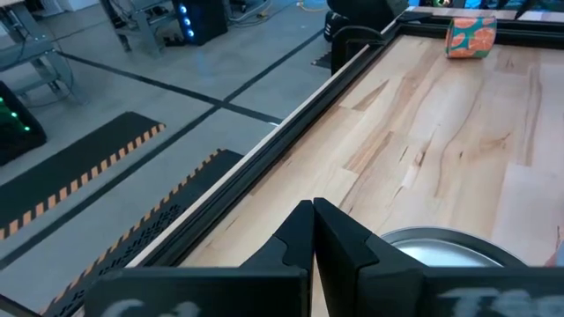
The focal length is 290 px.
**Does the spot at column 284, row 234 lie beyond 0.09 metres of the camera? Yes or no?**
no

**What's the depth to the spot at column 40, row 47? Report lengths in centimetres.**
215.1 centimetres

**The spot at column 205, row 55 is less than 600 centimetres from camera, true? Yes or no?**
yes

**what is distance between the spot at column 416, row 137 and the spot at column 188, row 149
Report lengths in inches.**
65.3 inches

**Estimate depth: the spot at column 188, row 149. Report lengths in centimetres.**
181.8 centimetres

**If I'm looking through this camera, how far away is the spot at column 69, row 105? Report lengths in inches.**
98.8 inches

